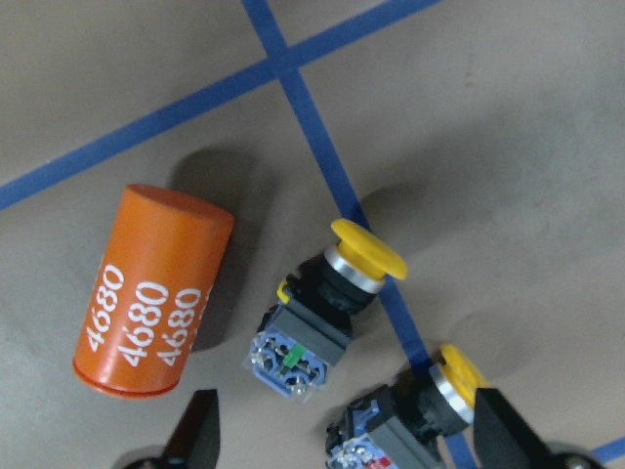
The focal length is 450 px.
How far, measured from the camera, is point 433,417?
195 mm

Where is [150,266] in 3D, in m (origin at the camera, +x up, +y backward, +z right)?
(-0.012, -0.168, -0.062)

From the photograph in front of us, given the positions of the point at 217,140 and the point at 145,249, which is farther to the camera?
the point at 217,140

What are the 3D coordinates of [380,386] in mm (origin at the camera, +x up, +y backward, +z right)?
(-75, -223, 31)

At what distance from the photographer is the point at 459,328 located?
21.8 cm

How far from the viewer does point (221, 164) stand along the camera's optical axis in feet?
0.682

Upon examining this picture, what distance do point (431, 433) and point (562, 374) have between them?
0.077m

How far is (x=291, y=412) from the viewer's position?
0.739 feet

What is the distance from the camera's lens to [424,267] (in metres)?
0.214

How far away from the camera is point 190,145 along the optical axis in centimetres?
20.7

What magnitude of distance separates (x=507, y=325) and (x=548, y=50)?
0.128 meters

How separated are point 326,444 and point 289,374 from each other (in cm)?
4.9

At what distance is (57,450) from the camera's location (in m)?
0.230

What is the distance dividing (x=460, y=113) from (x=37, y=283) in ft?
0.703

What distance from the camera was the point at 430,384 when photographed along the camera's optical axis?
198mm

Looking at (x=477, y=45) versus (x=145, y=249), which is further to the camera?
(x=477, y=45)

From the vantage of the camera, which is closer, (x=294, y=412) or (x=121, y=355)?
(x=121, y=355)

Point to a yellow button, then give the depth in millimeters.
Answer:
(327,308), 189 millimeters
